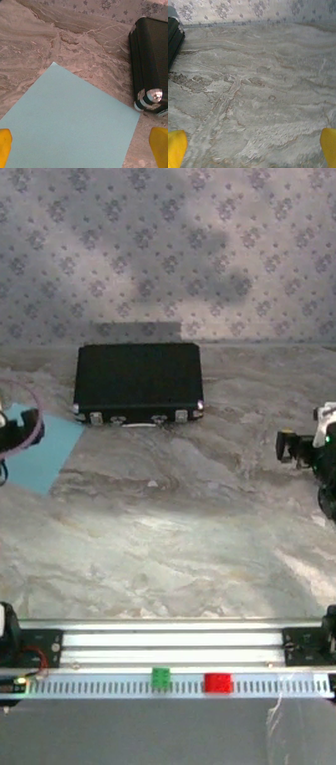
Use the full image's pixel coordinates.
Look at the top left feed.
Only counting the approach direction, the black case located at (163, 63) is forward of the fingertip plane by 157mm.
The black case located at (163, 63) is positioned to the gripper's right.
